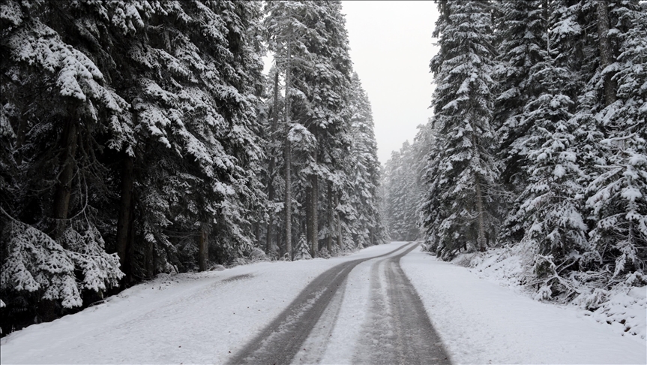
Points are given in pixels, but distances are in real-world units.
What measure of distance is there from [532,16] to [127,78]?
63.2ft

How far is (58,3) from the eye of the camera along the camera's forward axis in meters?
7.36

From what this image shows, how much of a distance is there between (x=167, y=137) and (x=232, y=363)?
7997 millimetres

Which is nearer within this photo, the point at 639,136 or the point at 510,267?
the point at 639,136

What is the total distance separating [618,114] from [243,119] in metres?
14.5

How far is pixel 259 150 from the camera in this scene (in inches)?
664

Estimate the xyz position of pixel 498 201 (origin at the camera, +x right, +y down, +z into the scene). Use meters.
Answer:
(10.59, 1.16, 20.94)

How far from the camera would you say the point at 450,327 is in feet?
25.7

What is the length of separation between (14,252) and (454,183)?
19910 millimetres

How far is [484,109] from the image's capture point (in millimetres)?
19266

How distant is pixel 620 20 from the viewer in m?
13.6

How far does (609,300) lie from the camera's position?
345 inches

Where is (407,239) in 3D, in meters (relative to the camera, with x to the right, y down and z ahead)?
(18.58, 12.69, 76.44)

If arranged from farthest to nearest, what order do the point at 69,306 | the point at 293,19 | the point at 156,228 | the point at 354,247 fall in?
1. the point at 354,247
2. the point at 293,19
3. the point at 156,228
4. the point at 69,306

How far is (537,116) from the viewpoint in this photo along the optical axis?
13781mm

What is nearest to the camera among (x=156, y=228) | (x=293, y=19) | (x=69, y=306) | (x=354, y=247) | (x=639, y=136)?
(x=69, y=306)

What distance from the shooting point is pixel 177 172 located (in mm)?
12570

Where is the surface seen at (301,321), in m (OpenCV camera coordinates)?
(-0.52, 3.35, 8.31)

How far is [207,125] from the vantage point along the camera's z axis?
41.5ft

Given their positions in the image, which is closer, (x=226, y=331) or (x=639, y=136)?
(x=226, y=331)

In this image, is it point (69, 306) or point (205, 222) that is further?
point (205, 222)

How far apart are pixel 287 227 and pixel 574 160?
59.0ft

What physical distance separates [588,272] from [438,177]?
1364cm
